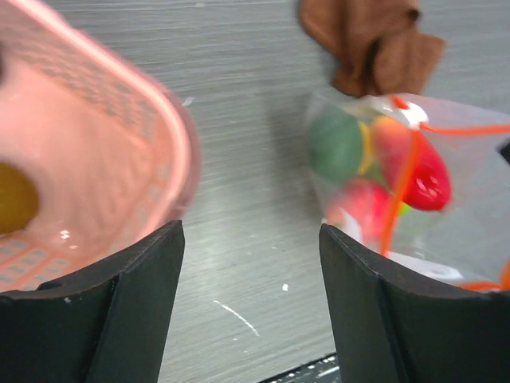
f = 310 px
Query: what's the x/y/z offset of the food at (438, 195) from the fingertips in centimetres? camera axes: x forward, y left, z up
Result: (14.4, -17.6, 1.4)
